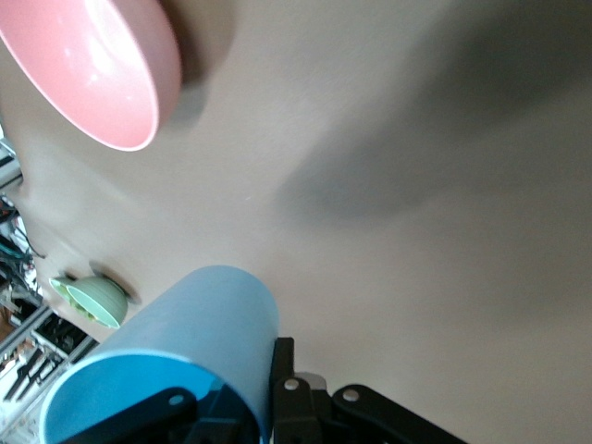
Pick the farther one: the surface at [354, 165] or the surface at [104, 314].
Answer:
Given the surface at [354, 165] and the surface at [104, 314], the farther one from the lens is the surface at [104, 314].
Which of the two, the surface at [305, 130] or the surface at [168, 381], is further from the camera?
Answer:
Checking the surface at [305, 130] against the surface at [168, 381], the farther from the camera turns out to be the surface at [305, 130].
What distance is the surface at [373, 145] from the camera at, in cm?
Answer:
The distance between the lens and the surface at [373, 145] is 23.5 cm.
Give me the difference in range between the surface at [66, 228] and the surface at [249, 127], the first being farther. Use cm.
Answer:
The depth of the surface at [66, 228] minus the depth of the surface at [249, 127] comes out to 36.4 cm.
